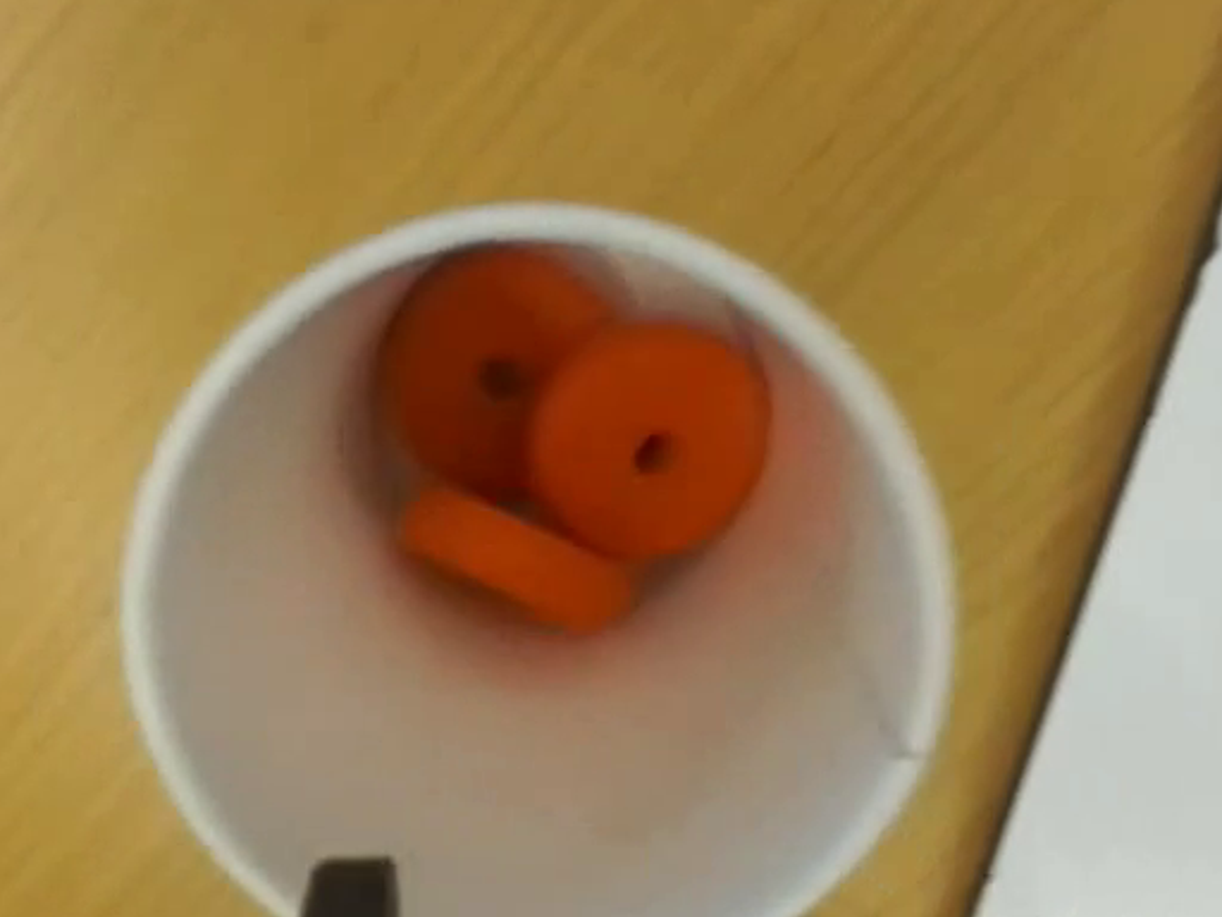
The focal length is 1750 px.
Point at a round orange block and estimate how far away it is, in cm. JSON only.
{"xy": [645, 438], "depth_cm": 26.1}
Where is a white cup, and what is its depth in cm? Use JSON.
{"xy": [624, 789], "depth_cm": 23.1}
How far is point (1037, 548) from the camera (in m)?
0.287
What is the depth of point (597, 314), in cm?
26.3
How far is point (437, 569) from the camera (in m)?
0.275
